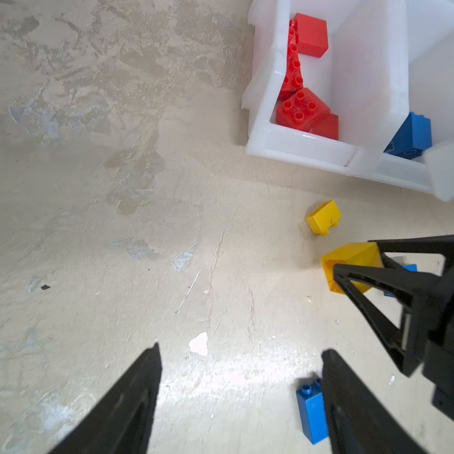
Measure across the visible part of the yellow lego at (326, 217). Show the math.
Actual size ~ 3.6 cm
Edge pixels: (311, 229), (338, 208)
Size in pixels = sqrt((338 - 311)**2 + (229 - 208)**2) = 34 px
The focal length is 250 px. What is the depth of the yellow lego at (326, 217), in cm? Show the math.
Distance from the camera = focal length * actual size / size in pixels = 250 * 3.6 / 34 = 26.5 cm
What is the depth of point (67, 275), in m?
0.196
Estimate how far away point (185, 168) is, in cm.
23.4
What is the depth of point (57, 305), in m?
0.192
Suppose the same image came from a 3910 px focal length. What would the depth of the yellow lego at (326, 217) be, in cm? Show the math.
Distance from the camera = focal length * actual size / size in pixels = 3910 * 3.6 / 34 = 414.0 cm
